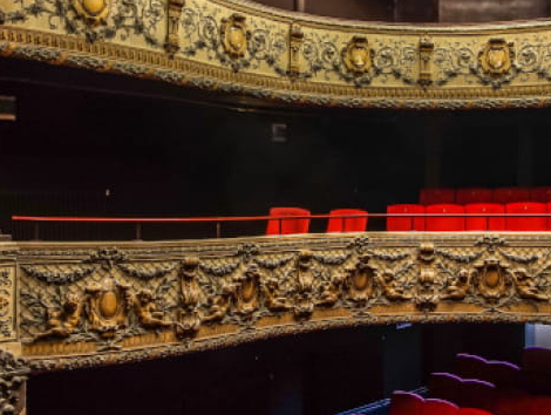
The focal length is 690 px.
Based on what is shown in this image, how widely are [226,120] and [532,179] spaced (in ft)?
19.5

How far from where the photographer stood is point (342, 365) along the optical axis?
13.3 m

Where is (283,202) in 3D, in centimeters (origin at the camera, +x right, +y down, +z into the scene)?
(13, -10, 1211)

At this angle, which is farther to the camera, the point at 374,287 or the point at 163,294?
the point at 374,287

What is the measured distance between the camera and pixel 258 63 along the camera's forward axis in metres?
9.45

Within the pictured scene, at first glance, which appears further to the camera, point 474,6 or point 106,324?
point 474,6

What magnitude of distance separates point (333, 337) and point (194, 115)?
16.8 ft

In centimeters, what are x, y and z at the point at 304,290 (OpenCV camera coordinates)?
(37, 105, 896)

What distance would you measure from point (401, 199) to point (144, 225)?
18.3 ft

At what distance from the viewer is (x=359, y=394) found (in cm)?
1364

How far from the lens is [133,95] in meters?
9.45

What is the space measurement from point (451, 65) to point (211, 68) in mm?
4419

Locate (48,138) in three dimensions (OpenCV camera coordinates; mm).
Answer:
(-2978, -908, 9111)

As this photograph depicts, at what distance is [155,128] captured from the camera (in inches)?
404

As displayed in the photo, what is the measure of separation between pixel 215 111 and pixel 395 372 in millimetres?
6736

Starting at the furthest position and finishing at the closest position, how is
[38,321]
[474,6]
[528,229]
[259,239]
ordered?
[474,6], [528,229], [259,239], [38,321]

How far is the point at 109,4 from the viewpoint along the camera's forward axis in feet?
24.4

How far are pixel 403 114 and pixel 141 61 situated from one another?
591 centimetres

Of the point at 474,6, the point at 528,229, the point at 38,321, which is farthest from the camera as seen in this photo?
the point at 474,6

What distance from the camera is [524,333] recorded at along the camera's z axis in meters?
14.2

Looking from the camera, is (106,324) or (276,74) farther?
(276,74)

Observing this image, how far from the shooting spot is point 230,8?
29.6 feet

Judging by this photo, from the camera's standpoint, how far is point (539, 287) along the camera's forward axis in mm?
9574
